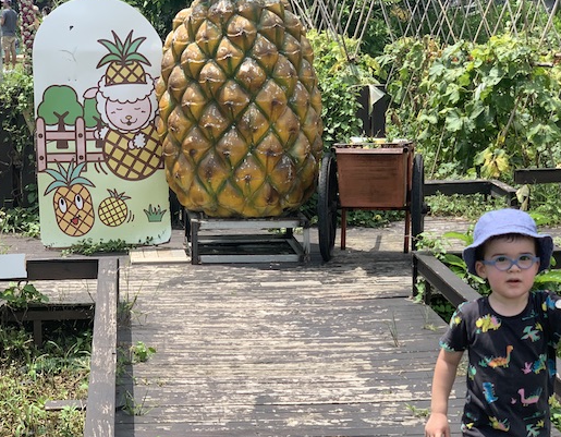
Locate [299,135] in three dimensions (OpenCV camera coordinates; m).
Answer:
(0.15, -0.69, 8.84)

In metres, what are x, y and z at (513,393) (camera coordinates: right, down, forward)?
(0.76, 0.58, 3.46)

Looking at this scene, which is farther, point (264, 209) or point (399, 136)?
point (399, 136)

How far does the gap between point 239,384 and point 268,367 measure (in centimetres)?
32

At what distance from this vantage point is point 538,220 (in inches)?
290

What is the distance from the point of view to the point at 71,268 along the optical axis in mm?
7208

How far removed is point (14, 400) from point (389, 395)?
2.33 meters

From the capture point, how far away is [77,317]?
7.72 metres

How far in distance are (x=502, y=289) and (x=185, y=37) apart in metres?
5.86

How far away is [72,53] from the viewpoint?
9.45 metres

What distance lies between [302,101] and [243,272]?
4.97 ft

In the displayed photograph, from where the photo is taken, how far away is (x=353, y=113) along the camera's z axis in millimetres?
10624

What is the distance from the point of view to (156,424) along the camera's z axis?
5322mm

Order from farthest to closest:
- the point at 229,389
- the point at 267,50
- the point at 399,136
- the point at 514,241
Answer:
the point at 399,136
the point at 267,50
the point at 229,389
the point at 514,241

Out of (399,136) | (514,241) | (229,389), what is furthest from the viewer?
(399,136)

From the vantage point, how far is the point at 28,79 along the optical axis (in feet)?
34.6

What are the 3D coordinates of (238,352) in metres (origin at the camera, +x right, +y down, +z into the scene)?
(-0.26, 0.82, 6.48)

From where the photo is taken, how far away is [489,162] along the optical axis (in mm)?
11393

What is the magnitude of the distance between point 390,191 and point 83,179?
9.40ft

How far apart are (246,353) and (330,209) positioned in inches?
97.6

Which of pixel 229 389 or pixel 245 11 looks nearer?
pixel 229 389

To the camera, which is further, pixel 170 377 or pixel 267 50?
pixel 267 50

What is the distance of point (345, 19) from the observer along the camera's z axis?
22.2 metres
